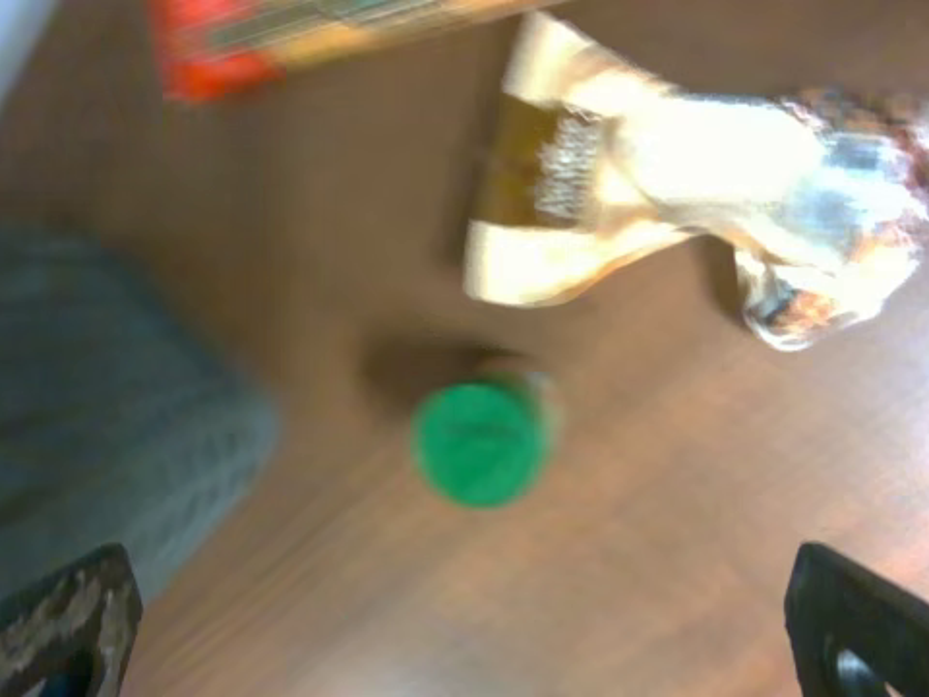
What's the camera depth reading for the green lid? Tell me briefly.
12.5 in or so.
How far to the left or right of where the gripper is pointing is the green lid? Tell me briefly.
From here, 0.3 in to the right.
